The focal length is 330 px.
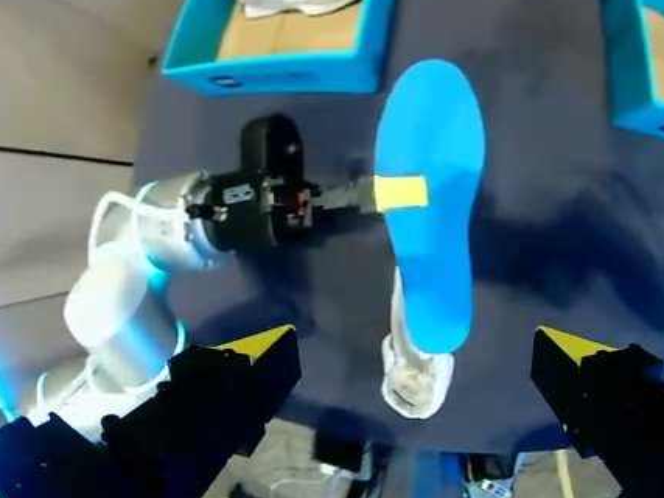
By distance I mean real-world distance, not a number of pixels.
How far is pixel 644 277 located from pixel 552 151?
29.4 centimetres

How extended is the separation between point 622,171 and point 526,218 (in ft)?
0.66

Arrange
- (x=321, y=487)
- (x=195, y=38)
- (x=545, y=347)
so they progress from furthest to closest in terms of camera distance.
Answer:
(x=321, y=487) → (x=195, y=38) → (x=545, y=347)

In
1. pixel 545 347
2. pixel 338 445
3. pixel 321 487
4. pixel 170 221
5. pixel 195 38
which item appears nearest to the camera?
pixel 545 347

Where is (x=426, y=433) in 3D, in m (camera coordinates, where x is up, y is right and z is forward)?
(-0.359, 0.157, 0.539)

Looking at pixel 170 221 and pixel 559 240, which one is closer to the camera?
pixel 170 221

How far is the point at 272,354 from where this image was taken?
0.10 m

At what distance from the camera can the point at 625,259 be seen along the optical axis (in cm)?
38.6

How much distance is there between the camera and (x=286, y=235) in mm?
259

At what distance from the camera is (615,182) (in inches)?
14.87

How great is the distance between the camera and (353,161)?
1.697ft

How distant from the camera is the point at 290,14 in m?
0.52

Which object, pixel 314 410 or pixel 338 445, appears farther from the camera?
pixel 338 445

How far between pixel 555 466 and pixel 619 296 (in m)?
1.52

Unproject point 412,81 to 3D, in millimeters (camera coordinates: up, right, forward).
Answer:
(141, 63, 244)

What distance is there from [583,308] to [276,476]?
200.7cm

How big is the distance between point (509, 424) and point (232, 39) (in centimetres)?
94.0

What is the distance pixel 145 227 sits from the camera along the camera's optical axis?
0.28 meters

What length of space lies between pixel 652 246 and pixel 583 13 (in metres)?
0.46

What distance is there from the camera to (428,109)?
9.38 inches

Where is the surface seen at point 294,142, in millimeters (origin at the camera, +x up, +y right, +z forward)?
(93, -36, 283)

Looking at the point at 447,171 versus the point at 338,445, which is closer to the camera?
the point at 447,171

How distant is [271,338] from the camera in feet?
0.33
